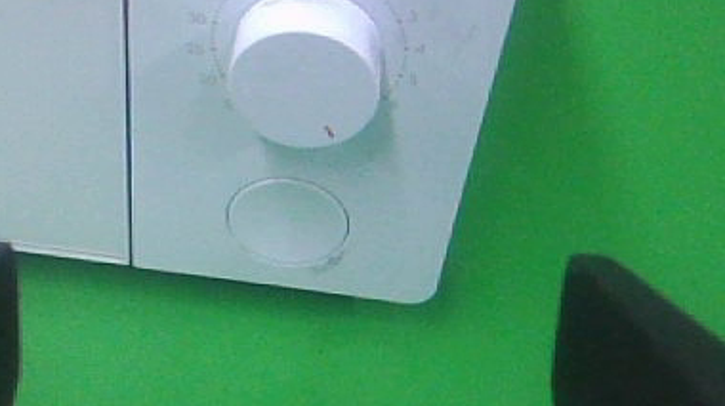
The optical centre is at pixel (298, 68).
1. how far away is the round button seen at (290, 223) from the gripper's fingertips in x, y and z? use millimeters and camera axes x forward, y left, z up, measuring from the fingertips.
(152, 2, -14)
